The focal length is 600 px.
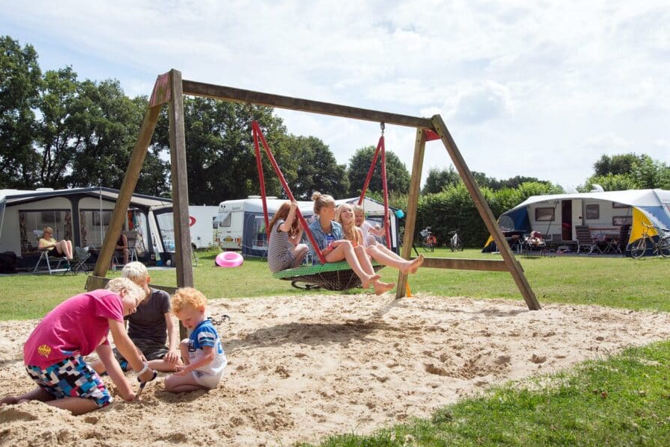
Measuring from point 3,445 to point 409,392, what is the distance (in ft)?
8.07

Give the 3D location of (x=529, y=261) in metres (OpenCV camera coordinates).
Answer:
(6.13, 1.20, 18.91)

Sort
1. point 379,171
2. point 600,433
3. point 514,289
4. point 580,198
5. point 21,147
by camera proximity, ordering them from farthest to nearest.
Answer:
1. point 379,171
2. point 21,147
3. point 580,198
4. point 514,289
5. point 600,433

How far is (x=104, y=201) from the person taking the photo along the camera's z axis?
18421mm

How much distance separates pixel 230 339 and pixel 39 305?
4.84m

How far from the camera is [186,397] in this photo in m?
3.87

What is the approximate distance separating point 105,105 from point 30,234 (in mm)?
27447

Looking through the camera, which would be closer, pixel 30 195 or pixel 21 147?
pixel 30 195

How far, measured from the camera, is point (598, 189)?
26283 millimetres

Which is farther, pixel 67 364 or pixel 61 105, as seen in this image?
pixel 61 105

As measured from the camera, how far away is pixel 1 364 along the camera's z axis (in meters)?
4.93

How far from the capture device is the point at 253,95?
571 cm

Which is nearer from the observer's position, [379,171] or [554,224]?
[554,224]

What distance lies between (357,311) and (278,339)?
208cm

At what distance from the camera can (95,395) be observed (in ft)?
11.9

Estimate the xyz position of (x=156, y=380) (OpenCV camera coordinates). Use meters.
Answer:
(-1.30, 1.14, 4.29)

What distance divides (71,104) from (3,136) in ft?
17.3

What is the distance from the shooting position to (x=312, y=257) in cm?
659

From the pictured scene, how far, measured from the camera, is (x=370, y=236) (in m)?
7.18

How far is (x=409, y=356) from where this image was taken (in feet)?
16.4

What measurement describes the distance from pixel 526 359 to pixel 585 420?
1.57 metres

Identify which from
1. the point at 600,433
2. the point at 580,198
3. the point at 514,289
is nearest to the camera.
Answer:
the point at 600,433

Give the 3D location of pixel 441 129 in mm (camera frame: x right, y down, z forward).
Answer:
(1349, -1193, 7604)
